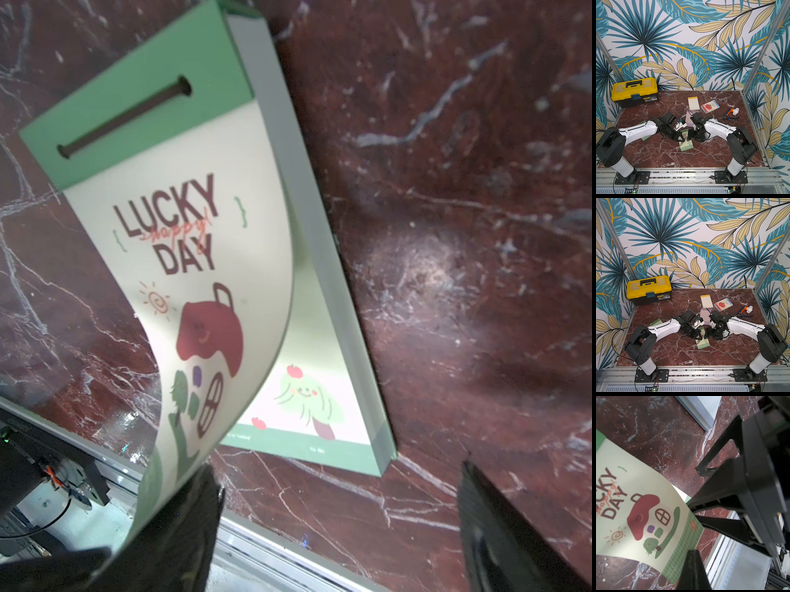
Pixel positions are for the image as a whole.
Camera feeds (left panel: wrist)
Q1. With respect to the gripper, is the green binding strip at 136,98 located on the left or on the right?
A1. Left.

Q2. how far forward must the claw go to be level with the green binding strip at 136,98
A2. About 0.035 m.

